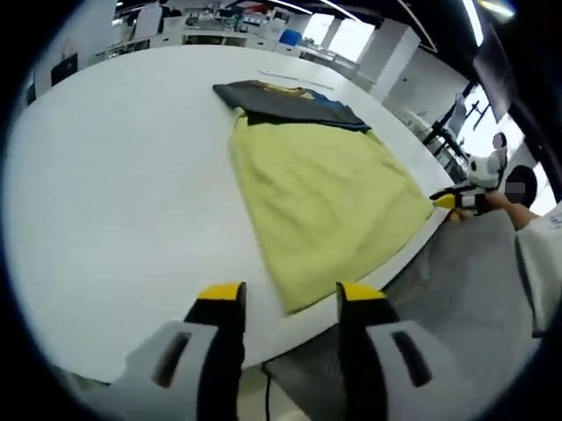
Query: Tell me how far it is between the spot at (319, 73) and the spot at (238, 94). [meters]
Result: 0.66
Query: nearer the camera? the spot at (238, 94) or the spot at (213, 268)
Result: spot at (213, 268)
Query: I'd like the distance from the camera to the spot at (387, 100). [meters]
Result: 4.06
Query: How far off is the spot at (319, 73) from whoever took this picture? [meters]
Result: 0.72
Query: How far apart are the spot at (387, 100) and the spot at (344, 292) in real space, point to point? [meters]
Result: 5.69
Query: Who is nearer to the camera, the spot at (438, 199) or the spot at (344, 292)?
Result: spot at (344, 292)
